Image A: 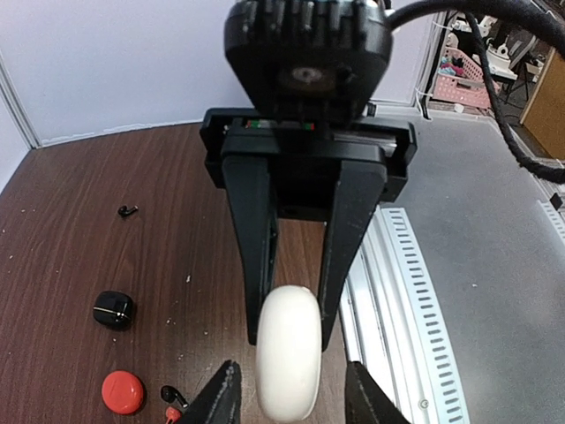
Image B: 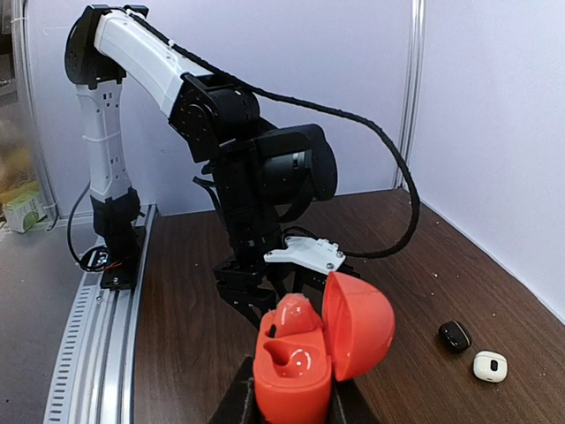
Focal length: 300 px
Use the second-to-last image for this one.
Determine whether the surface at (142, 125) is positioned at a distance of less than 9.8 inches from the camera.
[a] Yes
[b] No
b
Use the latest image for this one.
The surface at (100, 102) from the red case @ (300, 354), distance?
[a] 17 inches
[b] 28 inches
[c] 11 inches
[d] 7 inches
a
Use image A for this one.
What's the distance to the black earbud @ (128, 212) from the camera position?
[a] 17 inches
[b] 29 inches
a
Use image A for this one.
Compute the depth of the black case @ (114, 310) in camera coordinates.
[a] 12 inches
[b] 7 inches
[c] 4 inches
a
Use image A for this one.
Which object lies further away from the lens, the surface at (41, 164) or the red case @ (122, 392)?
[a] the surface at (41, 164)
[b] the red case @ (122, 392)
a
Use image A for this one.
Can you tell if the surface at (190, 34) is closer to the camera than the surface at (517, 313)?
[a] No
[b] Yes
a
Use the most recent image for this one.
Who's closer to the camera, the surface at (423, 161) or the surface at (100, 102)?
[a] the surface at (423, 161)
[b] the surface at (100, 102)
b
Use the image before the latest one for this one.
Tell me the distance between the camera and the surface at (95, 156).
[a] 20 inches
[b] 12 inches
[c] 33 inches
a
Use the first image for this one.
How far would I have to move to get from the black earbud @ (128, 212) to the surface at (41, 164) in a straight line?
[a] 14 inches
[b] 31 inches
a
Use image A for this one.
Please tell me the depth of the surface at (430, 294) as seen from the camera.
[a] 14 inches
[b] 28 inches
a
